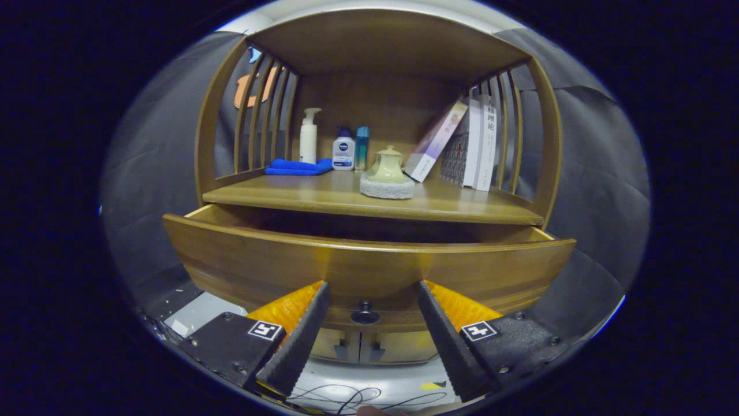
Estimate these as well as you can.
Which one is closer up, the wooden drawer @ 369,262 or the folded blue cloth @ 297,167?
the wooden drawer
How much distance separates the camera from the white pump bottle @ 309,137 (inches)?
about 16.5 inches
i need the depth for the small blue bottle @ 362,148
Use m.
about 0.478 metres
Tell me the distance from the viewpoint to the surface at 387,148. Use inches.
about 18.5 inches
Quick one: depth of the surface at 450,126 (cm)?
about 33.7 centimetres
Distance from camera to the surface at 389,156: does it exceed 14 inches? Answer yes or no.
no
